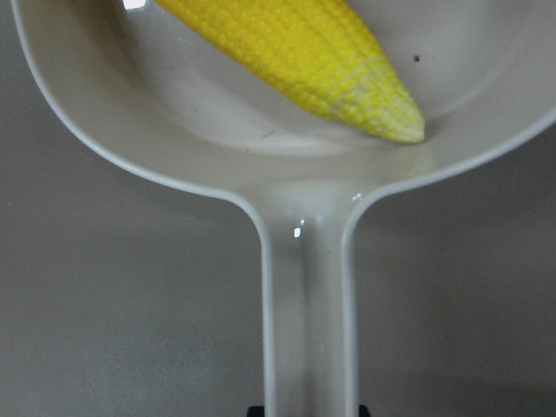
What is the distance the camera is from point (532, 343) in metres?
0.212

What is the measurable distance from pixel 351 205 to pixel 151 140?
0.090 m

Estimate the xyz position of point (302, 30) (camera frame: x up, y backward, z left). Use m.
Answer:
(0.068, -0.152, -0.009)

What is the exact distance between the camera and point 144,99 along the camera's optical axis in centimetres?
19.4

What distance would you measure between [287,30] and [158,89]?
75mm

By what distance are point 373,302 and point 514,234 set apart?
0.259 ft

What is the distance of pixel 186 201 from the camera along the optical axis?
231 mm

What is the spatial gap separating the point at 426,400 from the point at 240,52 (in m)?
0.215

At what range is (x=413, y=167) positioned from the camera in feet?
0.490

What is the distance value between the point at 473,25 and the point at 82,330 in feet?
0.963

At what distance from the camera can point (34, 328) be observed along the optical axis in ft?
0.944

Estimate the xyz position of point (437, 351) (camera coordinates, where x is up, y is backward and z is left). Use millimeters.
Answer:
(-78, -225, -88)

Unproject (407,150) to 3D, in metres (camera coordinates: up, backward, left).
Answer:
(0.024, -0.162, -0.052)

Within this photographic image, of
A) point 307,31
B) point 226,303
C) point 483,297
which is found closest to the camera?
point 307,31

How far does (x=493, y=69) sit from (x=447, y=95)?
25 millimetres

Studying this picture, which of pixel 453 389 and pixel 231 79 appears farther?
pixel 453 389

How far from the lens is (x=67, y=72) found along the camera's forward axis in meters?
0.181

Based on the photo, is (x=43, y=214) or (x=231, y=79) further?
(x=43, y=214)

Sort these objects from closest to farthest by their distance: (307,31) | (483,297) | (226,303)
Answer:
(307,31) → (483,297) → (226,303)

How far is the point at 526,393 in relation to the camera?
8.71 inches

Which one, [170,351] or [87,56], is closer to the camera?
[87,56]

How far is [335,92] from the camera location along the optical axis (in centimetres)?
15.3

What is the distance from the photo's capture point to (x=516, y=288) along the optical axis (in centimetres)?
20.5
